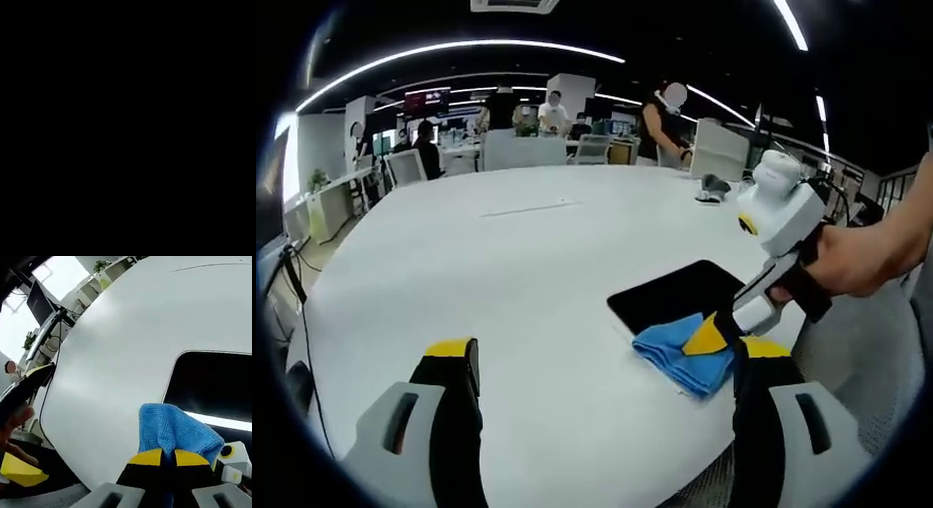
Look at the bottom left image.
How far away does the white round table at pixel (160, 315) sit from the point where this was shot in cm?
24.8 cm
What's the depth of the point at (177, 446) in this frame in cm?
10.2 cm
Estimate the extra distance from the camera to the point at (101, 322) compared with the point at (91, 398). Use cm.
15.2 cm
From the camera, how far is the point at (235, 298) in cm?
16.1 cm
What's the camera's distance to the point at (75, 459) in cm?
21.3 cm
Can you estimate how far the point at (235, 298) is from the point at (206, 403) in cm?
20.2 cm
